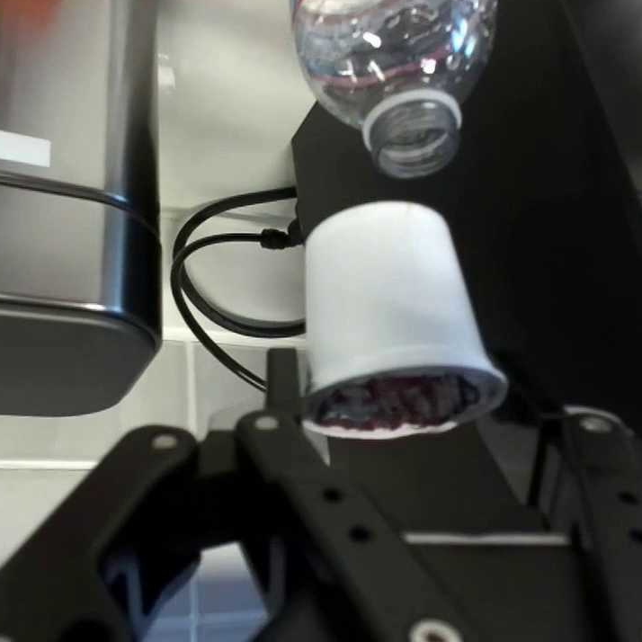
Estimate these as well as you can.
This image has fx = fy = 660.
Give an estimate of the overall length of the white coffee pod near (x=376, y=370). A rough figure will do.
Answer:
2 in.
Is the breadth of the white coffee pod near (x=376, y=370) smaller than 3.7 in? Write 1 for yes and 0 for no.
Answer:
1
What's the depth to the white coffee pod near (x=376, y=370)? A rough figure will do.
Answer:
5 in.
